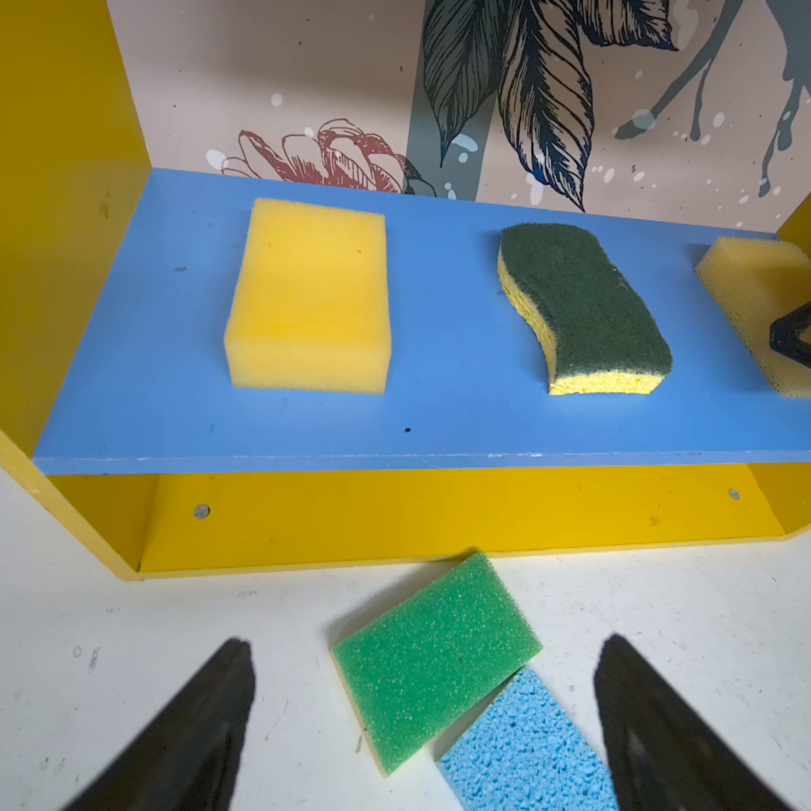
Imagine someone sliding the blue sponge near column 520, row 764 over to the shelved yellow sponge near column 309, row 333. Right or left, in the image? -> left
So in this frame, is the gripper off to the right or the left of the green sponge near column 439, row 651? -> left
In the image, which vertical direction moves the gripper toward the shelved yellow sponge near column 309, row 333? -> up
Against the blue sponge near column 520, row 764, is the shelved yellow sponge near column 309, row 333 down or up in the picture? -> up
